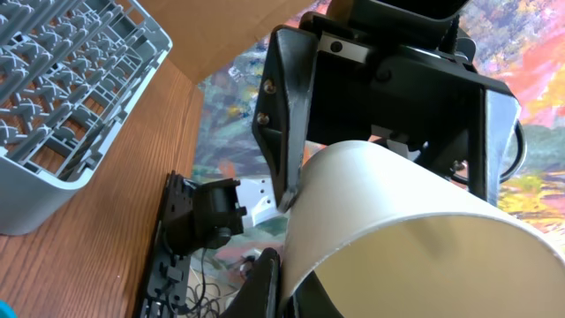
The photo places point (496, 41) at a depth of 88 centimeters.
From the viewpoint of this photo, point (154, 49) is 64 centimeters away.
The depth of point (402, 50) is 14 centimeters.
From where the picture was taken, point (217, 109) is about 96 centimeters away.
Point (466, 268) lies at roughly 10 centimeters from the camera.
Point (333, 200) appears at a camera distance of 8 centimeters.
